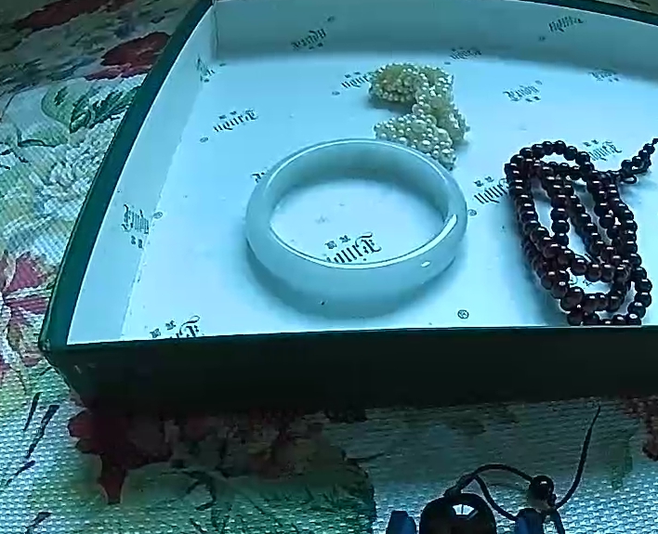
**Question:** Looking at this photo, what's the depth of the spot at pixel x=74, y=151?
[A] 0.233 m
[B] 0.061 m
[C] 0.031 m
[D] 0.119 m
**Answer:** [A]

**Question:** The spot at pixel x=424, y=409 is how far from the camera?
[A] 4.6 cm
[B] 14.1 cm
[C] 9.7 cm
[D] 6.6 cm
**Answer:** [B]

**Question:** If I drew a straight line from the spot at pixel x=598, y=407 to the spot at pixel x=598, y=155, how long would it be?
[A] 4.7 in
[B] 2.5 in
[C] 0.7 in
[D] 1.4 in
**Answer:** [A]

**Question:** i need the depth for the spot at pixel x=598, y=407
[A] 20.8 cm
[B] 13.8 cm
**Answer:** [B]

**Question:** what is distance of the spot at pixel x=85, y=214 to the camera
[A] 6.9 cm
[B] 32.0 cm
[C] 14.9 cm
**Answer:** [C]

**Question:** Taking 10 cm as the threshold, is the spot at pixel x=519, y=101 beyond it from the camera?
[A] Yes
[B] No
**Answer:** [A]

